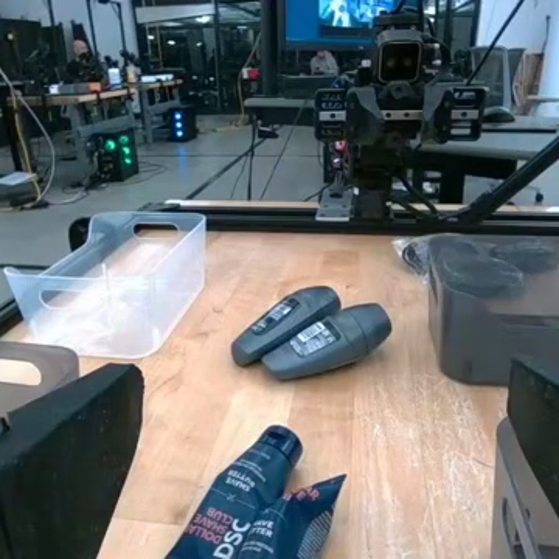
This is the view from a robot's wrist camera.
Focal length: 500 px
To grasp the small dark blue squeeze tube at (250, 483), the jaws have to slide left.
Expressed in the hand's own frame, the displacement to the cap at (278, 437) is 0 inches left, 6 inches down and 7 inches forward.
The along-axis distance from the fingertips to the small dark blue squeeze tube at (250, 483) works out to 5 inches.
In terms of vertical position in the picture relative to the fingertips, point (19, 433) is further down.
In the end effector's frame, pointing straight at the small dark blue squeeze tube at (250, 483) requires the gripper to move down.
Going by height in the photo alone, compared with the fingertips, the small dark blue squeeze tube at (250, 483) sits lower.
